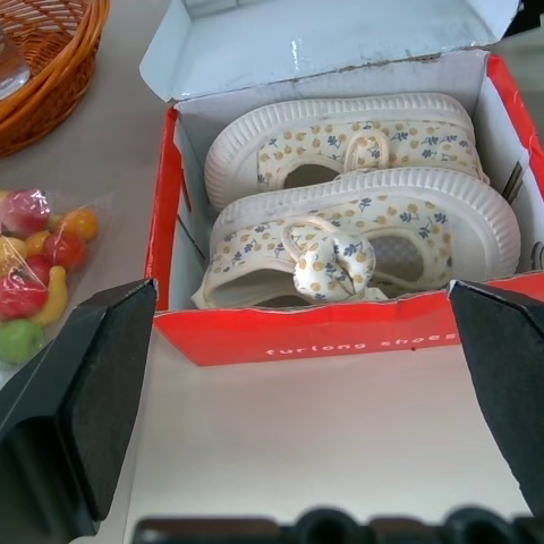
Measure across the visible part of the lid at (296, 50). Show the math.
True size ≈ 17.3 cm
Edges: (147, 50), (452, 50)
Size in pixels = 452 − 147 = 305 px
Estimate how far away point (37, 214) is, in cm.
30.1
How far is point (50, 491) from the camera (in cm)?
6.2
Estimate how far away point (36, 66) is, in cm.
42.1
